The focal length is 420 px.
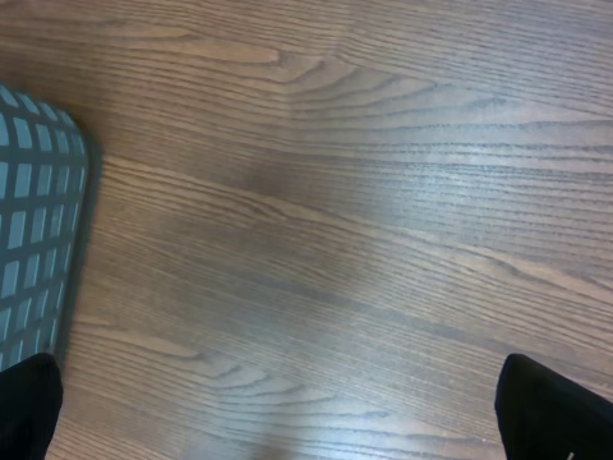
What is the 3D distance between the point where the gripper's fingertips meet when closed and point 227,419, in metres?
0.347

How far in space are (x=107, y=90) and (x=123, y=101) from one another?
19mm

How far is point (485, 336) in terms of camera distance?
1.193ft

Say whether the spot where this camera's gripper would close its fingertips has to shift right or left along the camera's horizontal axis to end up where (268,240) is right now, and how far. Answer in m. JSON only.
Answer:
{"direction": "left", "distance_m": 0.026}

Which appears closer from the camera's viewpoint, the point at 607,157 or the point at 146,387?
the point at 607,157

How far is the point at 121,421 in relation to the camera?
41.4 cm

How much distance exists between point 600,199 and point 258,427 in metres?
0.354

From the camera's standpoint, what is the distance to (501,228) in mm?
352

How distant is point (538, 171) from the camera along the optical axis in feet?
1.130

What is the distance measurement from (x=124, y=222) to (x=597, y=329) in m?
0.421

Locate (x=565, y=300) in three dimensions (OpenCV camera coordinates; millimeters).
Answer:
(209, 58, 354)

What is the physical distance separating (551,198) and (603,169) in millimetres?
42

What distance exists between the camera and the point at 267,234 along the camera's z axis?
37.4 cm

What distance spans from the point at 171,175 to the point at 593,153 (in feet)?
1.146

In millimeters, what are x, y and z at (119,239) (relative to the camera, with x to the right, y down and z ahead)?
(-183, 9, 390)

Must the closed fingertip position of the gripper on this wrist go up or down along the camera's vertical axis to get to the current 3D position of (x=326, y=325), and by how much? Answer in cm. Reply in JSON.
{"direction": "down", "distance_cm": 5.2}

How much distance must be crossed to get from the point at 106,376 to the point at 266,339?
0.177 metres

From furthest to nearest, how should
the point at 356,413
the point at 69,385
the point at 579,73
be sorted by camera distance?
the point at 69,385 > the point at 356,413 > the point at 579,73

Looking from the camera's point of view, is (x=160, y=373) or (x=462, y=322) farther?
(x=160, y=373)

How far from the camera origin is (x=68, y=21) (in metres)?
0.371

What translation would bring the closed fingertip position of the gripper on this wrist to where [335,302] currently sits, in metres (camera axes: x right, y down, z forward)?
(0.034, 0.030, 0.280)

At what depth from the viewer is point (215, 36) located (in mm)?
359

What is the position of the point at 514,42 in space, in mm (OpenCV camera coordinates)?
(161, -146, 336)

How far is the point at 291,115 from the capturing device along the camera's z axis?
359 mm

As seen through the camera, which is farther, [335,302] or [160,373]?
[160,373]

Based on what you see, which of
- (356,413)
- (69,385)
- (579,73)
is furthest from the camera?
(69,385)

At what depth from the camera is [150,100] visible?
1.218 ft
